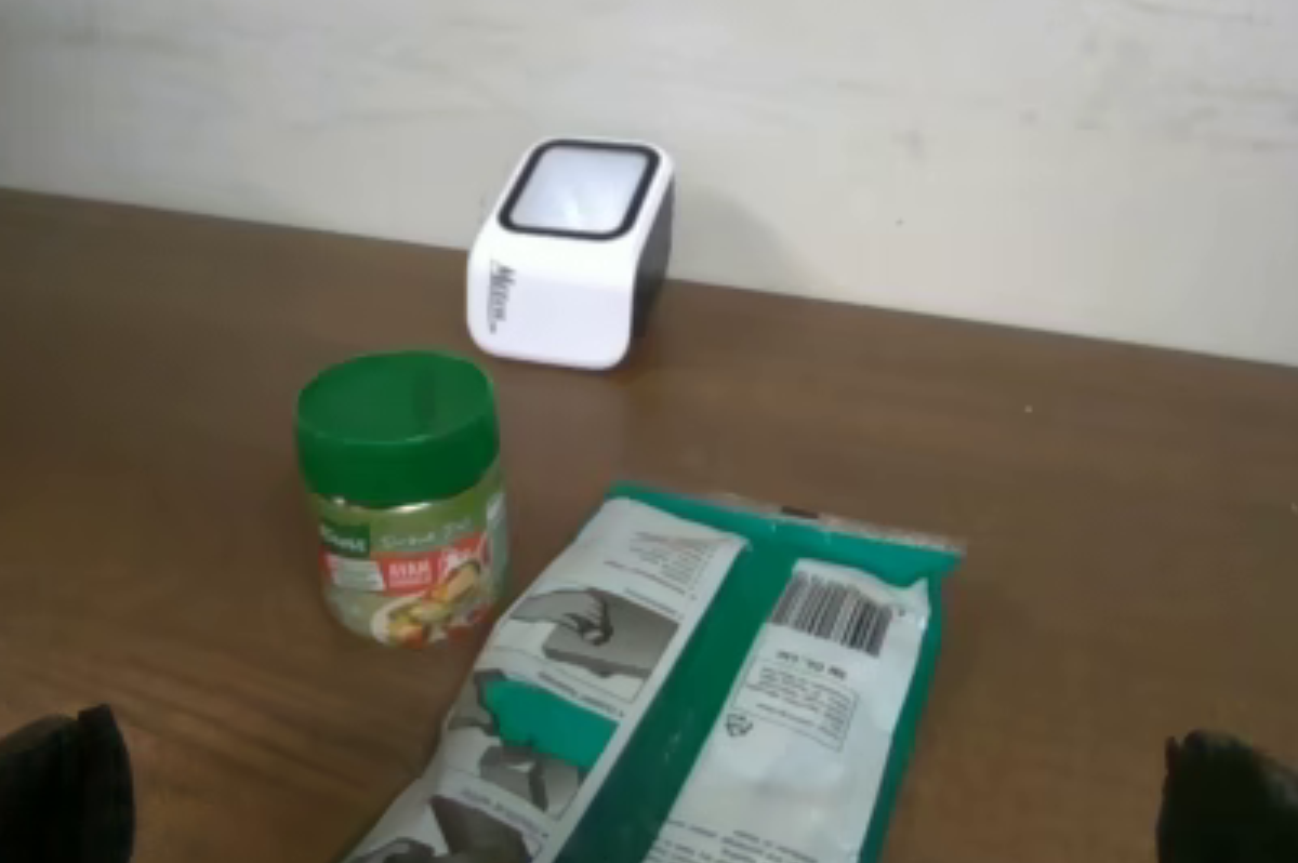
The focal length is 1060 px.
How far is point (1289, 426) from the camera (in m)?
0.500
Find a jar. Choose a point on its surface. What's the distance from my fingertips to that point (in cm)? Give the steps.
Where the fingertips would meet: at (618, 785), depth ≈ 9.5 cm
Jar: at (394, 407), depth ≈ 34.0 cm
Forward = object depth - fingertip depth = 34.0 - 9.5 = 24.5 cm
Right of the fingertips ≈ -7.3 cm
Down from the fingertips ≈ -3.2 cm
Total distance = √(forward² + right² + down²) = √(24.5² + (-7.3)² + (-3.2)²) = 25.8 cm
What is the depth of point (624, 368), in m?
0.557
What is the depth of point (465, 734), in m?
0.302
